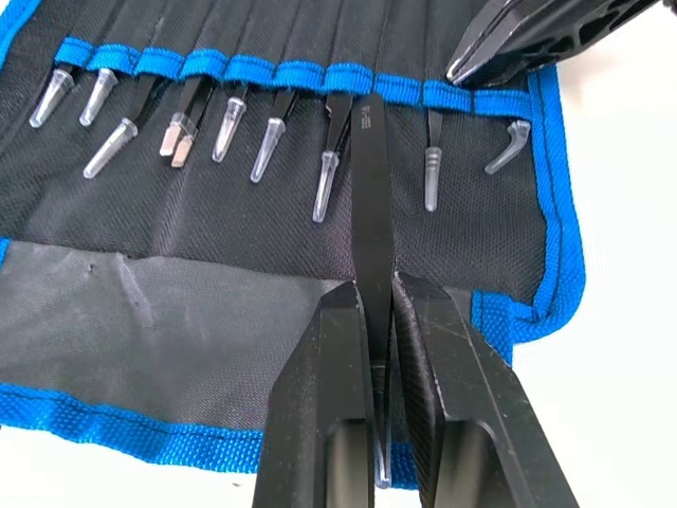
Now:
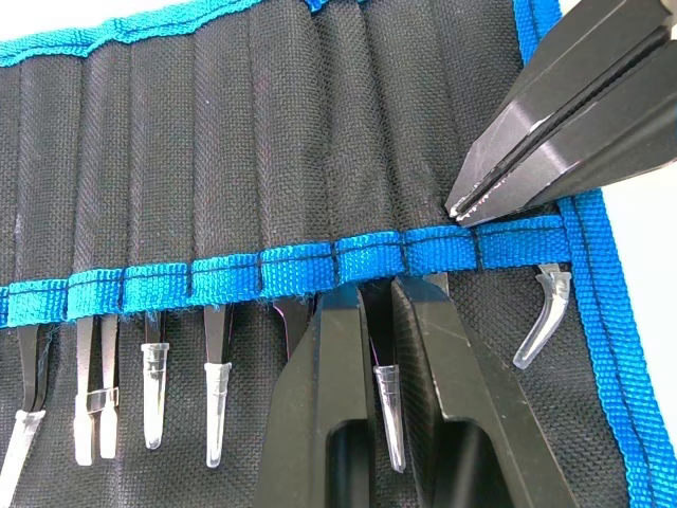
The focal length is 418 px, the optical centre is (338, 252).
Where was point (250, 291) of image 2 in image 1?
[314, 84]
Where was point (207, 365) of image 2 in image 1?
[271, 119]
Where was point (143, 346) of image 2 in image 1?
[230, 99]
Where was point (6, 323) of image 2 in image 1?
[135, 68]
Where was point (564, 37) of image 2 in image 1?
out of view
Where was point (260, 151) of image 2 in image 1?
[349, 15]
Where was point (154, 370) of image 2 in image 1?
[233, 115]
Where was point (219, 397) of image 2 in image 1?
[273, 139]
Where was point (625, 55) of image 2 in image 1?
out of view
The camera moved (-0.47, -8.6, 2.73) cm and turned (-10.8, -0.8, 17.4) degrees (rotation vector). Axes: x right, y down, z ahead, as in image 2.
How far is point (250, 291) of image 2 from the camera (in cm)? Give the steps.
In image 1: (314, 84)
Lens distortion: small
With the camera's turn undone = (314, 84) rotated by (10.8, 0.8, -17.4) degrees = (251, 2)
Disparity in y = 2 − 291 = -289 px
Pixels from centre = 2 − 252 = -250 px
Depth = (focal length × move down − pixels from centre × move ahead) / disparity = (418 × (-8.6) − (-250) × 2.73) / (-289) = (-3594.8 − (-682.5)) / (-289) = -2912.3 / (-289) = 10.1 cm
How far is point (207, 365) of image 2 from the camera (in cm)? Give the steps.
In image 1: (271, 119)
Lens distortion: small
With the camera's turn undone = (271, 119) rotated by (10.8, 0.8, -17.4) degrees = (220, 56)
Disparity in y = 56 − 365 = -309 px
Pixels from centre = 56 − 252 = -196 px
Depth = (focal length × move down − pixels from centre × move ahead) / disparity = (418 × (-8.6) − (-196) × 2.73) / (-309) = (-3594.8 − (-535.08)) / (-309) = -3059.72 / (-309) = 9.9 cm
